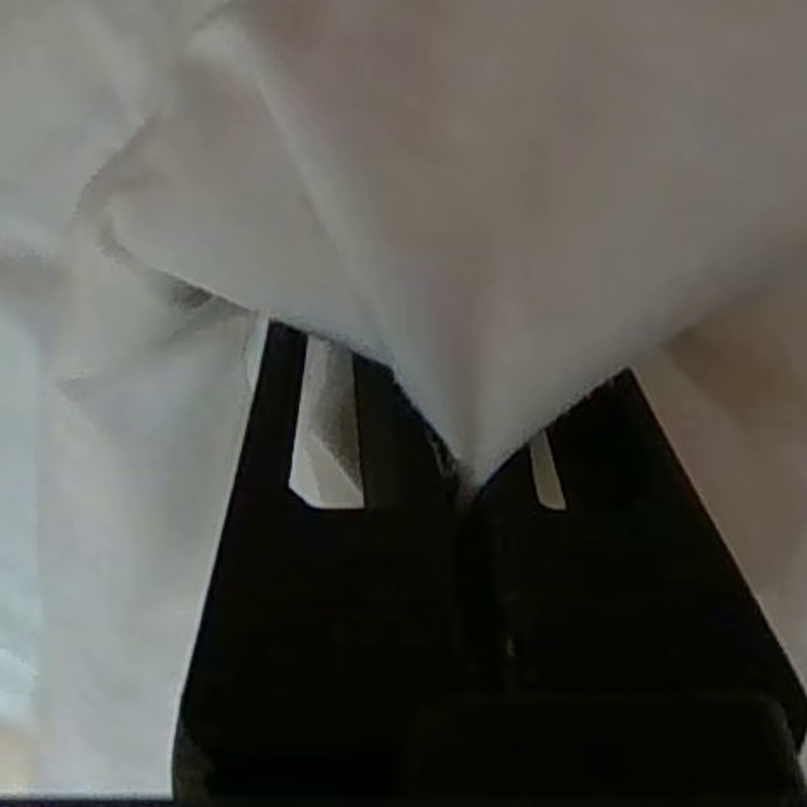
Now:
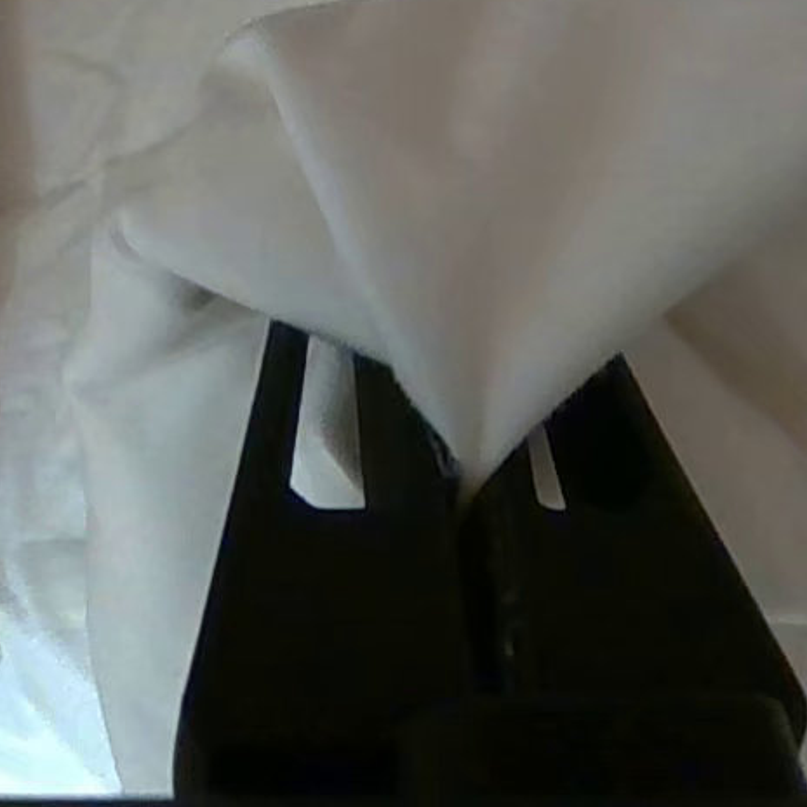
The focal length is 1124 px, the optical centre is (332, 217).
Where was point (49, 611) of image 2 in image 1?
out of view
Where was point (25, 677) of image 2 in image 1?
out of view
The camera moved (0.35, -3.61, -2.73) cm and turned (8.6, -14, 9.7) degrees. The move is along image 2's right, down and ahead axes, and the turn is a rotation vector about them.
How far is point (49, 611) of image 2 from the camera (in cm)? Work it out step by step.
Match in image 1: out of view, so can't triangulate
Depth by eye ≈ 67.7 cm
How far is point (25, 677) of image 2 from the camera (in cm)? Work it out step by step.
Match in image 1: out of view, so can't triangulate
Depth by eye ≈ 68.0 cm
